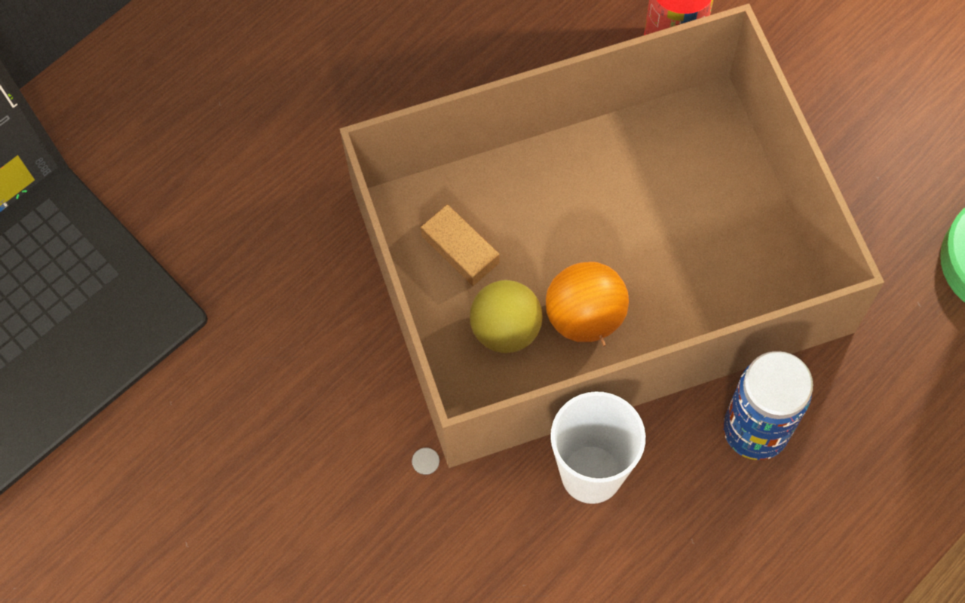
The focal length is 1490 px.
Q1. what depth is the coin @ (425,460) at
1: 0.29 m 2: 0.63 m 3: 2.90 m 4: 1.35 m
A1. 4

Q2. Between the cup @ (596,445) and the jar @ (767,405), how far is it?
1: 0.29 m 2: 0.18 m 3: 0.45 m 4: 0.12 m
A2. 2

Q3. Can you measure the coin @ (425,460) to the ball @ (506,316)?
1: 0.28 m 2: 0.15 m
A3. 2

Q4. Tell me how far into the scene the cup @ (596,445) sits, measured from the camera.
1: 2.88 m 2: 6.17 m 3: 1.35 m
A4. 3

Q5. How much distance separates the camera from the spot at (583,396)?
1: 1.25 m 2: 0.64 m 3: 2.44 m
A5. 1

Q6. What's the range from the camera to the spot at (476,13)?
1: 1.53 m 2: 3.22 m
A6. 1

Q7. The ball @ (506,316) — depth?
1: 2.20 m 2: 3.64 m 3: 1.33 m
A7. 3

